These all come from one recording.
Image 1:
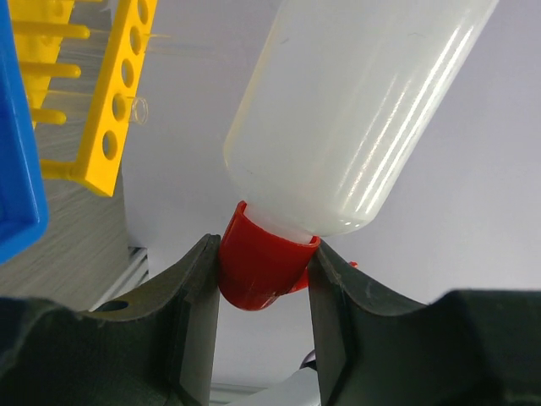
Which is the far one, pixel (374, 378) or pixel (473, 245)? pixel (473, 245)
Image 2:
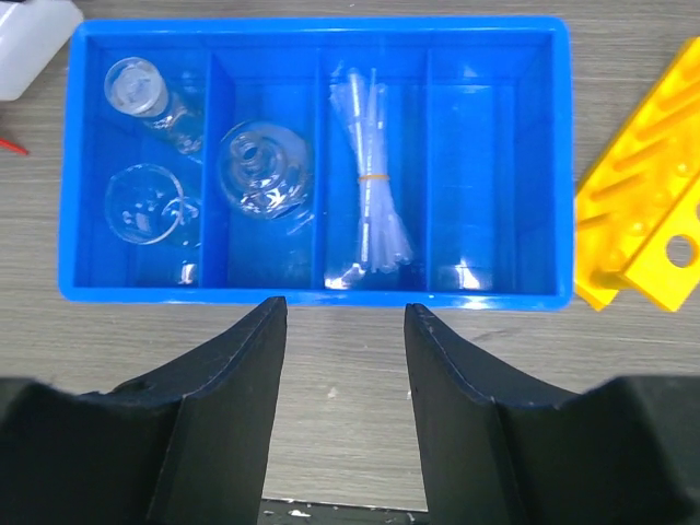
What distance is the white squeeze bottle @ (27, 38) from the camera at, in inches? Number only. 13.7
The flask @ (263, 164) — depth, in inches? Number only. 11.5
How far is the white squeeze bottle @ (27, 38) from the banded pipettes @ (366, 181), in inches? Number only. 11.9
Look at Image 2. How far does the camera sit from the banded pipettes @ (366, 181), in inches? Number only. 13.3
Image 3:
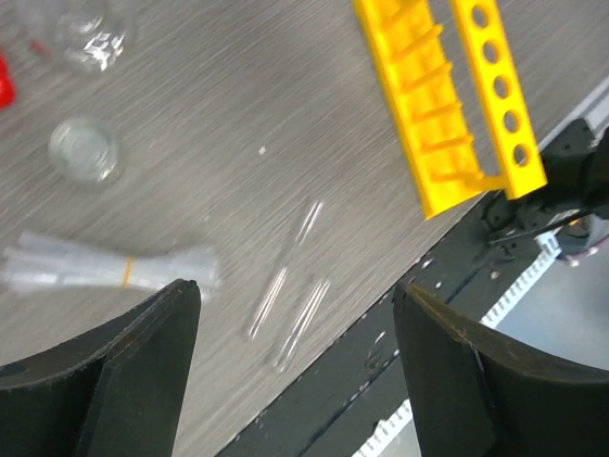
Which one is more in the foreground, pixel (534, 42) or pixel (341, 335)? pixel (341, 335)
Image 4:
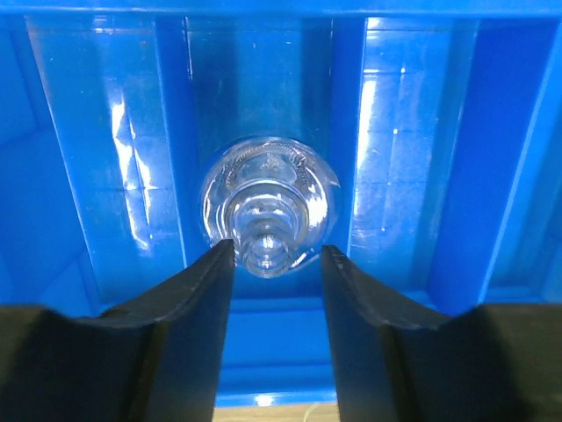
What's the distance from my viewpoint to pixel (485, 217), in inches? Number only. 7.4
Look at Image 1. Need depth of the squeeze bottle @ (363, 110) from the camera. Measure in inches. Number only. 3.4
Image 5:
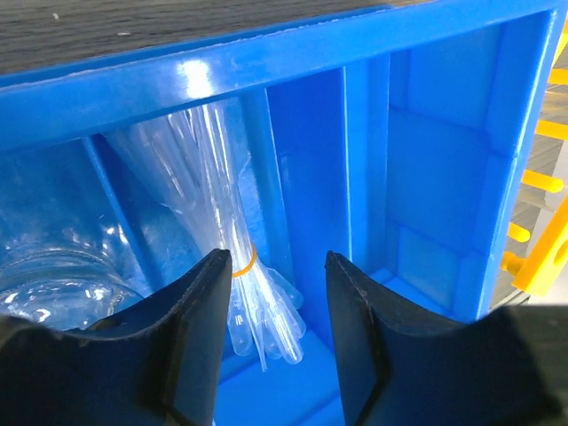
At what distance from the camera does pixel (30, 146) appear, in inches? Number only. 2.8
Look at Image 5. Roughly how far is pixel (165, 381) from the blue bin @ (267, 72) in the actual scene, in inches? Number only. 2.9
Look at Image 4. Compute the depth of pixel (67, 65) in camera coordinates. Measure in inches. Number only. 7.4
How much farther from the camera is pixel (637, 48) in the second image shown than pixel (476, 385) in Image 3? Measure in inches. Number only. 11.3
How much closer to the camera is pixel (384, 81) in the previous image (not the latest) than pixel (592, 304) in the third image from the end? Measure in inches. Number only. 13.6
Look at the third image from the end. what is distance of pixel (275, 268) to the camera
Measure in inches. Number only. 15.8
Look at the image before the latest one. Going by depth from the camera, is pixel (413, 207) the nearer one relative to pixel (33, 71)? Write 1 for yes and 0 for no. 0
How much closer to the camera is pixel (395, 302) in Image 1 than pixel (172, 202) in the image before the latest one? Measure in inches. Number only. 6.0
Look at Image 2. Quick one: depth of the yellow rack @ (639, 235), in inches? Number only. 11.6
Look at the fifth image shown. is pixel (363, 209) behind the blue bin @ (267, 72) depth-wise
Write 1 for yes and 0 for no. 1
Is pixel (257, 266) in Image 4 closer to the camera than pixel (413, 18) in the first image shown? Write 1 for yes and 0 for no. 0
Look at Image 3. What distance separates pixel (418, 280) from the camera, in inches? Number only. 17.9
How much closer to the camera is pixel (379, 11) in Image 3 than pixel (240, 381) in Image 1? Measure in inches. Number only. 9.9
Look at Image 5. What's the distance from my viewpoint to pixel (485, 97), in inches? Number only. 6.4
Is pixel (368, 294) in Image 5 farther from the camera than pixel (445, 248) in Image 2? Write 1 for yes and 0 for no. 0
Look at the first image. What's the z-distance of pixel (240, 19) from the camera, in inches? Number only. 16.7
